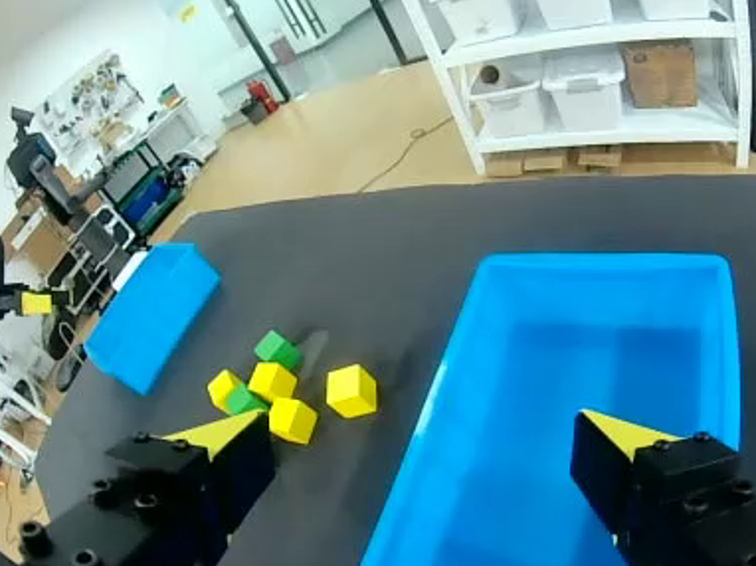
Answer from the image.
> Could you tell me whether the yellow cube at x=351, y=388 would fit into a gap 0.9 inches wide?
No.
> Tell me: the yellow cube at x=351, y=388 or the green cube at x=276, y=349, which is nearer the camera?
yellow cube
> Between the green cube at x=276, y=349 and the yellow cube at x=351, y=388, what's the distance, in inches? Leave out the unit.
4.5
